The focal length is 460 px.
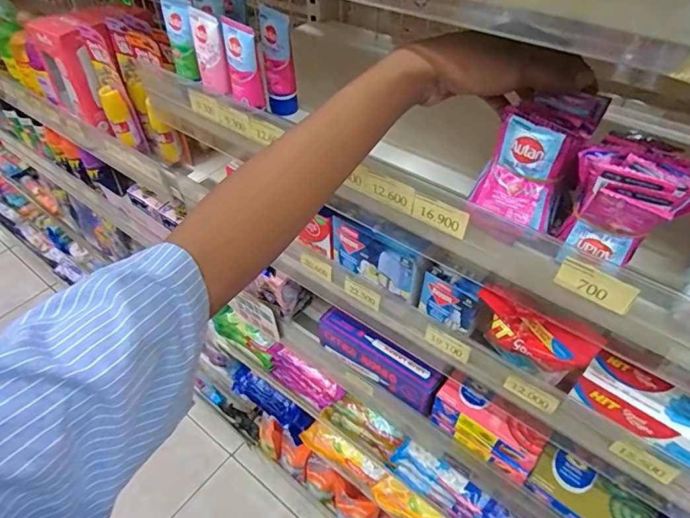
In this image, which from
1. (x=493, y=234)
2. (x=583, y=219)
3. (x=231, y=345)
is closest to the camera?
(x=583, y=219)

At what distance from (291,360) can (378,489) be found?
1.093 ft

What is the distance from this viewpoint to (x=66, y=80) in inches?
32.00

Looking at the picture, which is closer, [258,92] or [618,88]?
[258,92]

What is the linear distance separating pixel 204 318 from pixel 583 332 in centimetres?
30.6

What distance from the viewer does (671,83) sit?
0.56m

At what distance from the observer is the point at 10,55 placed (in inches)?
36.38

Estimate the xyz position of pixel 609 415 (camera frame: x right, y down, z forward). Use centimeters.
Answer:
(24.3, 14.4, 42.0)

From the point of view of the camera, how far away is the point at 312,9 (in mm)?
785

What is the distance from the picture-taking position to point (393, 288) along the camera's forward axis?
0.52 metres

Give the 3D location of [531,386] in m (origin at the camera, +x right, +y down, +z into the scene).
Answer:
(0.187, 0.128, 0.459)

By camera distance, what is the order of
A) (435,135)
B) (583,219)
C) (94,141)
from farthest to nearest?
1. (94,141)
2. (435,135)
3. (583,219)

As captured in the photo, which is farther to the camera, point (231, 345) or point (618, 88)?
point (231, 345)

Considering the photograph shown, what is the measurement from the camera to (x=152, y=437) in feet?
1.07

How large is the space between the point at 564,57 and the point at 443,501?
0.69 m

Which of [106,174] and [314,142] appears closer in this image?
[314,142]

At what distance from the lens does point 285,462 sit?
52.19 inches

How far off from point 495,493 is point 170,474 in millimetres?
1210

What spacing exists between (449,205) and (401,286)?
0.14 metres

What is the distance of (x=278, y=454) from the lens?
1.33 meters

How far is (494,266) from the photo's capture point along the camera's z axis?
401mm

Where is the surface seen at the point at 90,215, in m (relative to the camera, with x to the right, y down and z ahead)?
(-0.734, -0.127, 1.318)

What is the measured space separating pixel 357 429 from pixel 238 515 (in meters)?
0.87
